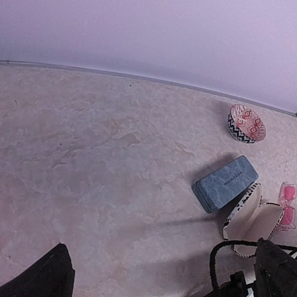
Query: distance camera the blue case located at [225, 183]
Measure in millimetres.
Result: 406 mm
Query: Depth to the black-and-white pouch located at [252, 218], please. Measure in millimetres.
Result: 421 mm
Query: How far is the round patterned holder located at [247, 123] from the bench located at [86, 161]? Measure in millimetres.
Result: 437 mm
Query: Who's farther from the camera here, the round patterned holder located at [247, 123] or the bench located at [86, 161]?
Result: The round patterned holder
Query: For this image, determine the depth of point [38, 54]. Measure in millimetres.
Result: 450 mm
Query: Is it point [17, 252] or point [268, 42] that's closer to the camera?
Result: Point [17, 252]
